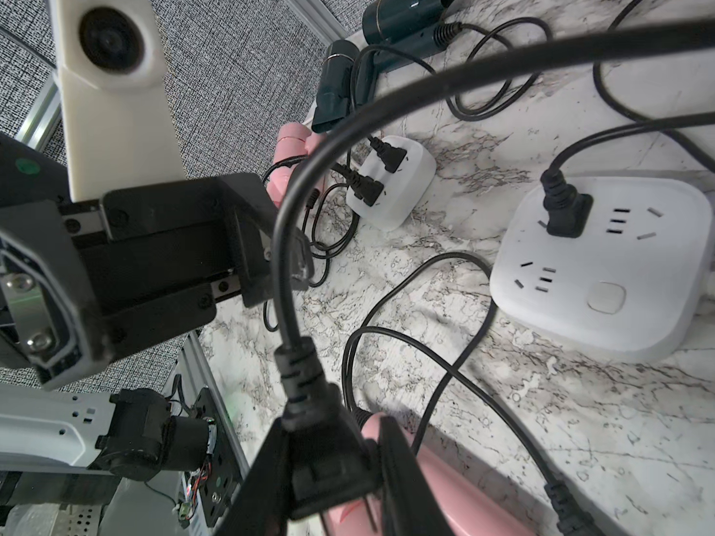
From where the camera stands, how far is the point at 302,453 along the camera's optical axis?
8.3 cm

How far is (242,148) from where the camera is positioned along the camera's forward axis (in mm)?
742

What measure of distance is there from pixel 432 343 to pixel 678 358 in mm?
151

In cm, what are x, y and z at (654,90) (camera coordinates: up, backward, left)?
(11.8, -24.0, -21.1)

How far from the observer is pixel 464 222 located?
31.5cm

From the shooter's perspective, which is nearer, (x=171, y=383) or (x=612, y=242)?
(x=612, y=242)

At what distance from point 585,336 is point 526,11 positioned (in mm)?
344

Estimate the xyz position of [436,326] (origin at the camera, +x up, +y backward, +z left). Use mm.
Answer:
(-47, -297, -69)

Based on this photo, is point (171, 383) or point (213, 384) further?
point (171, 383)

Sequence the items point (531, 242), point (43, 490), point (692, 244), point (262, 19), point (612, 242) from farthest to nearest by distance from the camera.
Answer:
point (262, 19), point (43, 490), point (531, 242), point (612, 242), point (692, 244)

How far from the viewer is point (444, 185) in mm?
349

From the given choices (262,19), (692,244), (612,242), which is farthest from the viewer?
(262,19)

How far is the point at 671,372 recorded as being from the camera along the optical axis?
0.607 feet

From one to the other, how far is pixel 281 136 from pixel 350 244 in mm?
288

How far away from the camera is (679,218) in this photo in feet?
0.593

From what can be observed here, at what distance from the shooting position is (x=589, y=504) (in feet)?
0.622

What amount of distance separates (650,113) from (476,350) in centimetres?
19.8

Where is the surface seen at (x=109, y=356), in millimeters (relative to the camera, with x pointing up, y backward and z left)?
(-29, -110, 87)

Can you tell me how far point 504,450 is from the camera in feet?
0.743

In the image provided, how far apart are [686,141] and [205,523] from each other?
59.3 centimetres

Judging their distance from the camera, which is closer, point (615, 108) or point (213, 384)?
point (615, 108)

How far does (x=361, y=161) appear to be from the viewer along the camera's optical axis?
0.486 metres

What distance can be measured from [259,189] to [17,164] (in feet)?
0.436
